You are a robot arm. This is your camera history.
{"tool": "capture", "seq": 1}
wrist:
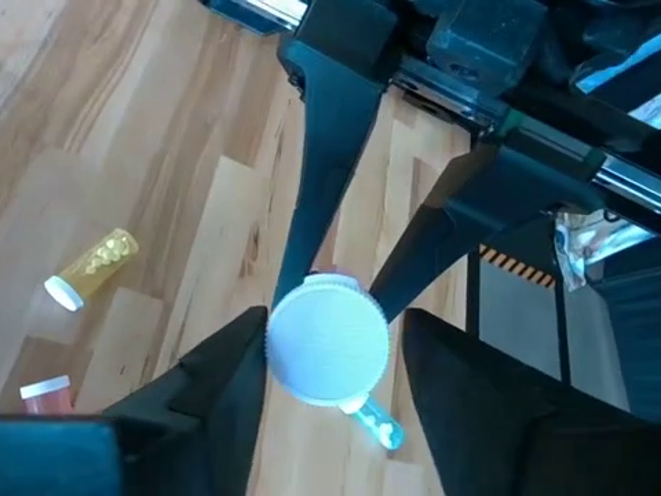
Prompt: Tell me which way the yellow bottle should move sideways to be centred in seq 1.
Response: right

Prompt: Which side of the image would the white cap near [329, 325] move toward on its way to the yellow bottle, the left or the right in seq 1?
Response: left

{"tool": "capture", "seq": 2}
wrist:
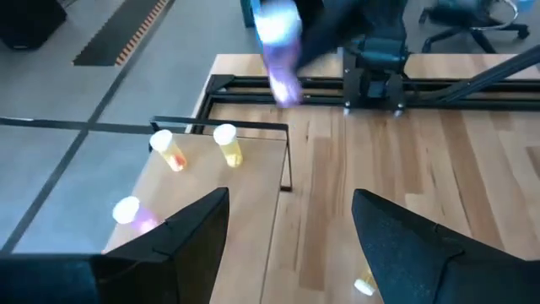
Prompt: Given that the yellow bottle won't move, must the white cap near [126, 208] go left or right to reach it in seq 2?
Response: right

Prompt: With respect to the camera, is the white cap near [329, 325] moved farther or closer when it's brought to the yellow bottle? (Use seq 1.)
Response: farther

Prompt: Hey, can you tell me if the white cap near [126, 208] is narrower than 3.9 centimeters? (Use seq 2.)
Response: yes

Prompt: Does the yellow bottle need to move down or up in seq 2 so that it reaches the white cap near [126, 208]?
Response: down

